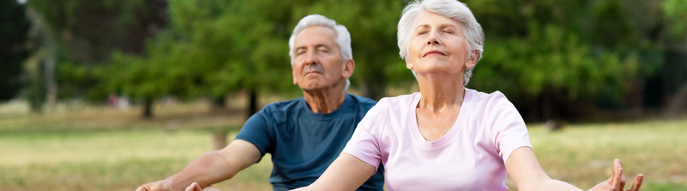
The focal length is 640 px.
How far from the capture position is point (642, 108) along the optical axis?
74.6 feet

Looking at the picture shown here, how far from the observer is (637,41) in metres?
21.4

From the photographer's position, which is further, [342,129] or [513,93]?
[513,93]

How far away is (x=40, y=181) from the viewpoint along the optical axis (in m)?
7.88

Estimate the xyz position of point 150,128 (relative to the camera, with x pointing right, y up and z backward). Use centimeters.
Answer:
(-691, -117, -2297)

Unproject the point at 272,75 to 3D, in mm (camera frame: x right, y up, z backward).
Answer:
(-2093, 601, -18875)

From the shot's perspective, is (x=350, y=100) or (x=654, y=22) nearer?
(x=350, y=100)

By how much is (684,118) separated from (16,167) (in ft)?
55.6

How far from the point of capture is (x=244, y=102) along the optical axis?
39375mm

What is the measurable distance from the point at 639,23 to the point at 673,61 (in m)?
2.44

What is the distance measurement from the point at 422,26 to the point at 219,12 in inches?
950

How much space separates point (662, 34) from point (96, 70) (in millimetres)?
23125

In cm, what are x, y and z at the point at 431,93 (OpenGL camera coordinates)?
(26, 1, -192)

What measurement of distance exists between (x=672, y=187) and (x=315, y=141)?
14.8 ft

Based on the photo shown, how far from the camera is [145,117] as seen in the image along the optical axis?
92.8 ft

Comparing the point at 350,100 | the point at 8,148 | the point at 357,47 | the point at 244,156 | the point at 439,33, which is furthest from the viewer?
the point at 357,47

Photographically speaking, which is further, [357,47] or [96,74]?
[96,74]

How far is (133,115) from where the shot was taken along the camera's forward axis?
30016mm

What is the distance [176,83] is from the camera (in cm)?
2166

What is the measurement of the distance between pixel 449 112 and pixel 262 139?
112 centimetres

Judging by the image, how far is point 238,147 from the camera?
2678 mm

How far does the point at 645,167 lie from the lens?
25.6 feet

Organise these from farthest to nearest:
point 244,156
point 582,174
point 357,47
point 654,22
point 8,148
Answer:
point 654,22 > point 357,47 > point 8,148 > point 582,174 > point 244,156
